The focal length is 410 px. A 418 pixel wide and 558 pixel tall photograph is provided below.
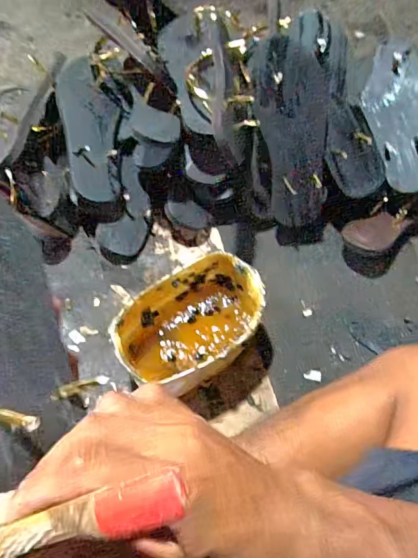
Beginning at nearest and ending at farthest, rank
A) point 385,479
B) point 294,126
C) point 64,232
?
1. point 385,479
2. point 294,126
3. point 64,232

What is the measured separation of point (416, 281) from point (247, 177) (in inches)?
12.12

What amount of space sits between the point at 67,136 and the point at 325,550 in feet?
1.90

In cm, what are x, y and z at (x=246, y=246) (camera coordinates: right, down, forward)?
(6.1, -5.3, 67.5)

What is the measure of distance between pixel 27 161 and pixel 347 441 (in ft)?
1.88

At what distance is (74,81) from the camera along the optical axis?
62.1cm

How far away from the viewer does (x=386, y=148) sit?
62.2cm

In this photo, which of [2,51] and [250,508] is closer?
[250,508]

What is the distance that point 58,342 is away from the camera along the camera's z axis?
28.0 cm

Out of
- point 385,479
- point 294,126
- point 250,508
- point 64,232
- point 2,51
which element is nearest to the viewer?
point 250,508

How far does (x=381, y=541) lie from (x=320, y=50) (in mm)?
577

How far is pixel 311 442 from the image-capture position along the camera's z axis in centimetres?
41.7

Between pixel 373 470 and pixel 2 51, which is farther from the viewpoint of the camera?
pixel 2 51

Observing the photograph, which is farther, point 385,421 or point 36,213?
point 36,213

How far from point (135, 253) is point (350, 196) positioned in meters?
0.34

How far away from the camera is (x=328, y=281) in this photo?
25.67 inches

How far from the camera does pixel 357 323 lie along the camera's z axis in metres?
0.63

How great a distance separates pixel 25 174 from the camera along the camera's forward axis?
2.075 feet

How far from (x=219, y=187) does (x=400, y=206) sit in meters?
0.28

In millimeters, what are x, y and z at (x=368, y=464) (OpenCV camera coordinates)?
(150, 175, 390)

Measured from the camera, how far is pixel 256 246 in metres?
0.67

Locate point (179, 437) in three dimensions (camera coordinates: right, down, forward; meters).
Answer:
(-0.014, 0.079, 0.206)

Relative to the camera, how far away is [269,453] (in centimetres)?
43.1
